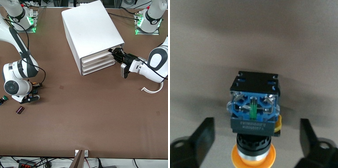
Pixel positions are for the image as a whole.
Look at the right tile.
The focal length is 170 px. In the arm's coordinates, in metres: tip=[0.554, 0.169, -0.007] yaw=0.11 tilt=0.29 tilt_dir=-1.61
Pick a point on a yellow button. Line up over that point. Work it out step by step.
Yellow button: pixel (254, 117)
Spot straight below the gripper: (258, 124)
Error right in the picture ~ 0.001 m
Error up in the picture ~ 0.034 m
Picture right, in the arm's axes = (cos(yaw), sin(yaw)) = (cos(0.11), sin(0.11)) = (0.994, 0.110)
Picture up, in the arm's axes = (-sin(yaw), cos(yaw)) = (-0.110, 0.994)
Move = error right * picture right + error up * picture up = 0.001 * (0.994, 0.110) + 0.034 * (-0.110, 0.994) = (-0.003, 0.034) m
New position = tip + move = (0.554, 0.169) + (-0.003, 0.034) = (0.551, 0.203) m
Distance to move = sqrt((-0.003)**2 + 0.034**2) = 0.034 m
Already lined up (within 0.02 m)? 0.034 >= 0.02, so no
